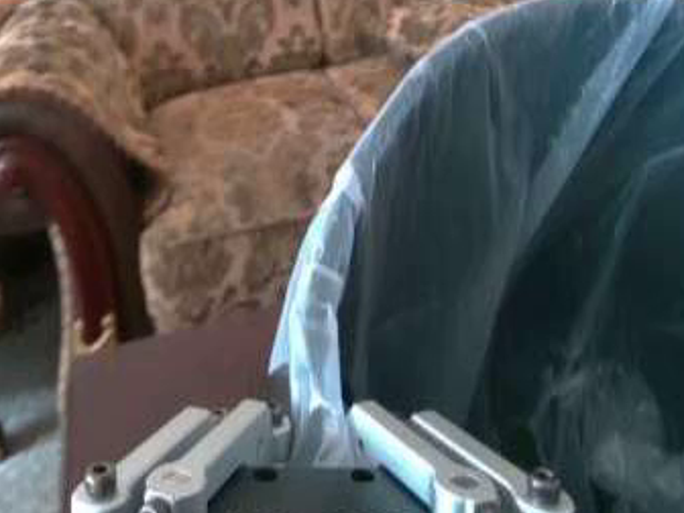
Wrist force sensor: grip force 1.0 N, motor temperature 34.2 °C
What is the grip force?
1.0 N
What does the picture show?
A gripper is at the rim of a bin lined with a translucent whitish bag, with a patterned sofa behind it.
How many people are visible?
There are no people visible.
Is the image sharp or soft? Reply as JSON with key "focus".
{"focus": "soft"}
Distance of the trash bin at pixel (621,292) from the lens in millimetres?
~329 mm
